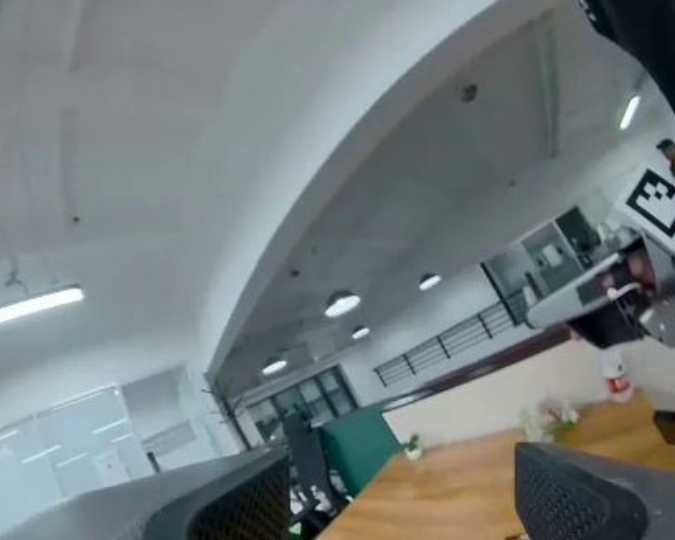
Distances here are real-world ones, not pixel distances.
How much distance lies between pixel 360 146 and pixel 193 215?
96.85 inches

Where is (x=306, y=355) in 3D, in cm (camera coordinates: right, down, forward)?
(-91.4, 227.6, 662.0)

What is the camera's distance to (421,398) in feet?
2.82

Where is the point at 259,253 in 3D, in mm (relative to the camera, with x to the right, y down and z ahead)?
(-535, -121, 1797)

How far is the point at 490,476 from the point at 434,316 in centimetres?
770.9

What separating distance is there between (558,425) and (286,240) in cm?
173.5

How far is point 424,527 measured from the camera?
0.39 meters

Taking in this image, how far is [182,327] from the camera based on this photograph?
3.51 m

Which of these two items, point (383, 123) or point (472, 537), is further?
point (383, 123)

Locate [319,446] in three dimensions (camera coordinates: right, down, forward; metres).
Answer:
(-0.173, 1.098, 1.363)

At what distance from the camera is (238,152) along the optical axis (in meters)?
2.07

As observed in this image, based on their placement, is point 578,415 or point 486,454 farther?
point 486,454

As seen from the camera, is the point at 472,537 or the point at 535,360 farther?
the point at 535,360

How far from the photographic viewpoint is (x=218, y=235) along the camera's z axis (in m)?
2.42

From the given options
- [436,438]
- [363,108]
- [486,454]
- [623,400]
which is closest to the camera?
[623,400]

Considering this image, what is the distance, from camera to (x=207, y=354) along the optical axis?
3.13 metres

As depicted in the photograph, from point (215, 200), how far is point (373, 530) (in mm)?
2730

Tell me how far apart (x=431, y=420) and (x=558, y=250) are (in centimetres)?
850.3

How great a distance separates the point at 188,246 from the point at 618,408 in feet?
12.90

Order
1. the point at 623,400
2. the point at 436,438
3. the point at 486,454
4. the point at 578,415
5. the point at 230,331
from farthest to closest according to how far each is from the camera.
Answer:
the point at 230,331 > the point at 436,438 > the point at 486,454 > the point at 578,415 > the point at 623,400

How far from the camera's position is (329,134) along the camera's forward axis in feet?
4.25

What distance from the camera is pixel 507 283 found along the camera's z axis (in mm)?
6775

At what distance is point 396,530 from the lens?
0.43 metres
